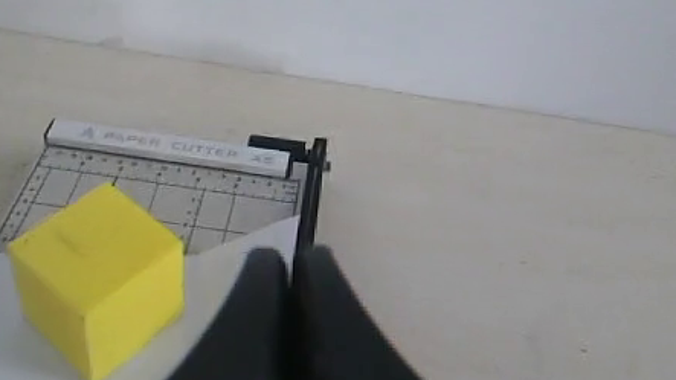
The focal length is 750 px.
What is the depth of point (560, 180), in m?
0.570
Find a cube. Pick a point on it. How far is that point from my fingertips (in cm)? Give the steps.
Where the fingertips would meet: pixel (290, 303), depth: about 12.1 cm
Cube: pixel (99, 269), depth: about 36.6 cm
Ahead = object depth - fingertip depth = 36.6 - 12.1 = 24.5 cm
Right of the fingertips: about -9.2 cm
Down from the fingertips: about 5.3 cm
Straight-line distance = sqrt(ahead^2 + right^2 + down^2) = sqrt(24.5^2 + (-9.2)^2 + 5.3^2) = 26.7 cm
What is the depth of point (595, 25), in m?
0.562
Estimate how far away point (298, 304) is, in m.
0.098
